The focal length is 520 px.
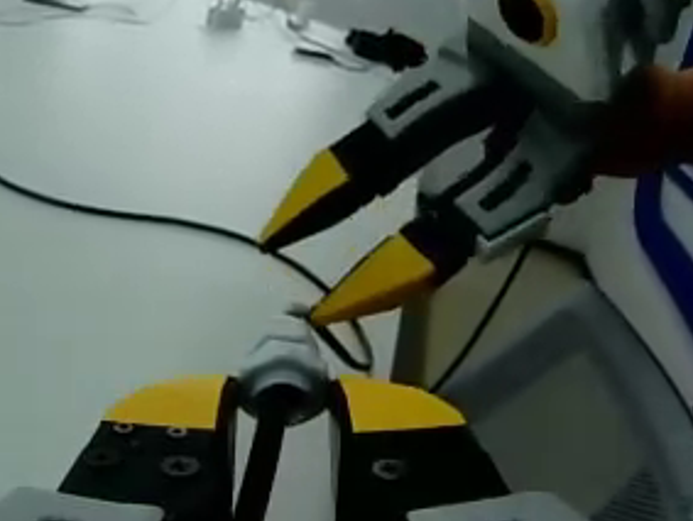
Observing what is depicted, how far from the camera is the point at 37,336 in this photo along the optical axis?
1.076 feet

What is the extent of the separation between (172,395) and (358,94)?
45.05 inches

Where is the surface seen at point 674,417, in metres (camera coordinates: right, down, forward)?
(0.183, 0.097, 0.240)

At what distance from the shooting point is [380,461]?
85 mm

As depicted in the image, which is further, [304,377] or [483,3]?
[483,3]

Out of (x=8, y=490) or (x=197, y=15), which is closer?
(x=8, y=490)

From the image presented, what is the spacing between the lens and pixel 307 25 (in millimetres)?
1658

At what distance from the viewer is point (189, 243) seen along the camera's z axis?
0.49m

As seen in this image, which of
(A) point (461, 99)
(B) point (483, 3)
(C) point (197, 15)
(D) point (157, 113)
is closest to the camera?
(B) point (483, 3)

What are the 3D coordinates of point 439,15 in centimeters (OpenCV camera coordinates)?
(44.9, -108.6, 213.9)

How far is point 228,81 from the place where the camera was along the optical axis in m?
0.93

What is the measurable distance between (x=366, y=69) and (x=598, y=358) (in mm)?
1266

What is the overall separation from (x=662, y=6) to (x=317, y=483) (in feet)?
1.07

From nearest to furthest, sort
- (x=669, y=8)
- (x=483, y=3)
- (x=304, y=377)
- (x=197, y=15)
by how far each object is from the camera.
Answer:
1. (x=304, y=377)
2. (x=669, y=8)
3. (x=483, y=3)
4. (x=197, y=15)

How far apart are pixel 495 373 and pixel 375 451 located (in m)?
0.30

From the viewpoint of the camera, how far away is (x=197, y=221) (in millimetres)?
524

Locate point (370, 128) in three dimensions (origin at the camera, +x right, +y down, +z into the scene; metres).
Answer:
(0.011, -0.057, 0.222)

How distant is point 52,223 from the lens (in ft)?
1.41

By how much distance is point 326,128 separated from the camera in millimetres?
891

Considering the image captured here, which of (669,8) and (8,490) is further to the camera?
(8,490)

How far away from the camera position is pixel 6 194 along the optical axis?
42.9 cm

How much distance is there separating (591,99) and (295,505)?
0.28 metres

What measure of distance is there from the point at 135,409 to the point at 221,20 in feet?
4.64
